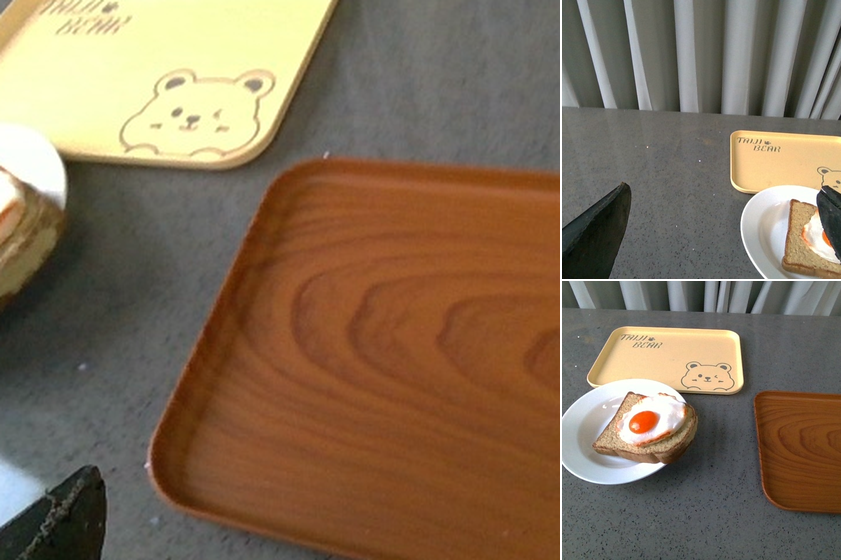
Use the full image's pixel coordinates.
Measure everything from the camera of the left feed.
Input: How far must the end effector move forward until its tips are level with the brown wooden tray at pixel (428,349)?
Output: Around 200 mm
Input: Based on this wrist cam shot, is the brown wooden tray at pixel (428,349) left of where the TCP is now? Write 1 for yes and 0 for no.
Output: 0
